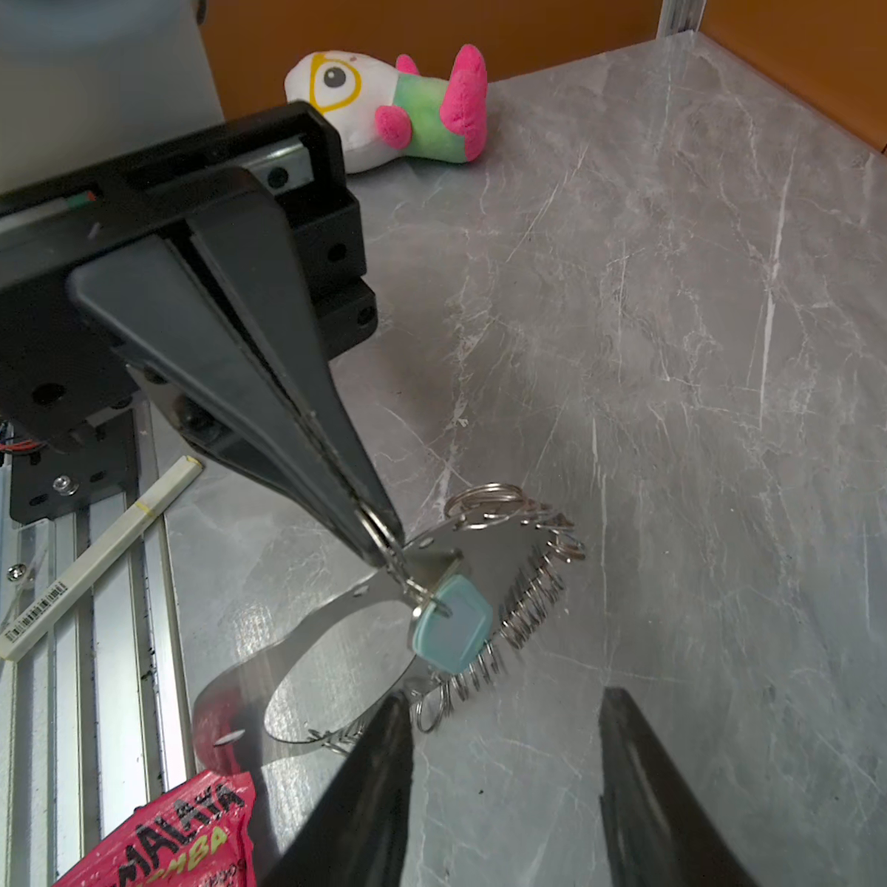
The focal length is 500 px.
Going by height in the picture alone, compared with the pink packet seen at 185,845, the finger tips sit higher.
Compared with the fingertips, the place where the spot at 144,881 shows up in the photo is lower.
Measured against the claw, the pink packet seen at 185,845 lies left.
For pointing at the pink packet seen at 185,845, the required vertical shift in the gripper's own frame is down.
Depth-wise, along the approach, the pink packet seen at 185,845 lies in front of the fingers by 6.0cm.
